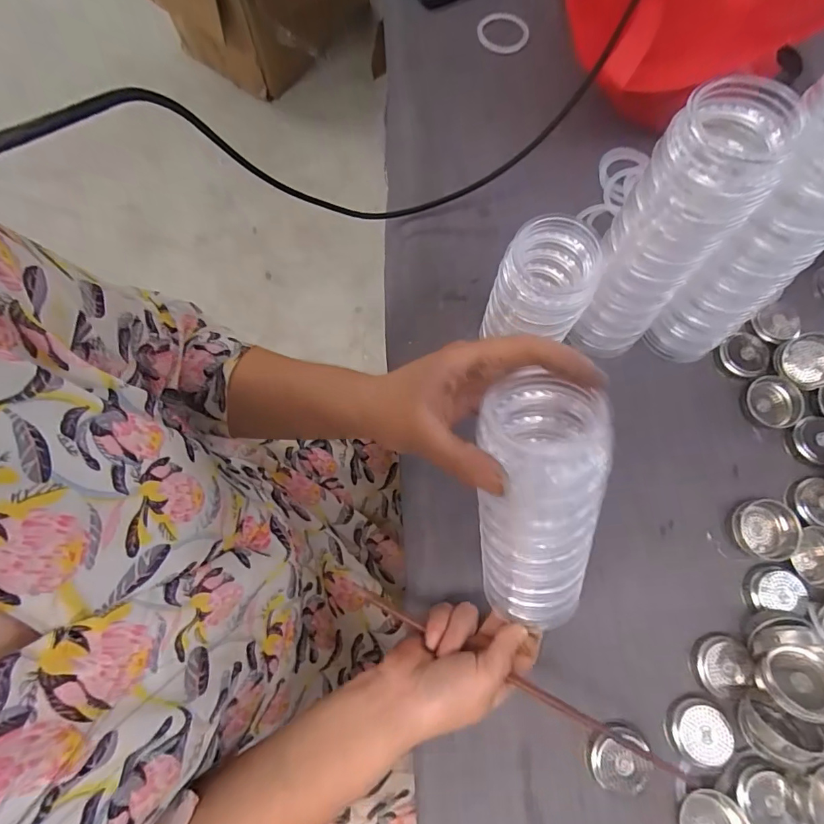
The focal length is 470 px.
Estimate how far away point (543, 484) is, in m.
0.25
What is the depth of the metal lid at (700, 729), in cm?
33.0
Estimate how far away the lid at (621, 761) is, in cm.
33.0
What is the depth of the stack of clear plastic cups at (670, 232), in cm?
33.6
